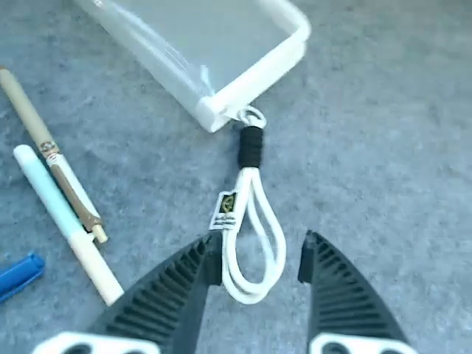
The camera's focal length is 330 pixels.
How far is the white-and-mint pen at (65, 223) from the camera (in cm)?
19.8
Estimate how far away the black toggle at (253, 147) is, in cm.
23.0
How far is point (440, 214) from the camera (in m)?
0.250
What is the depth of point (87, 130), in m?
0.232
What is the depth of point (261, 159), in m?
0.228
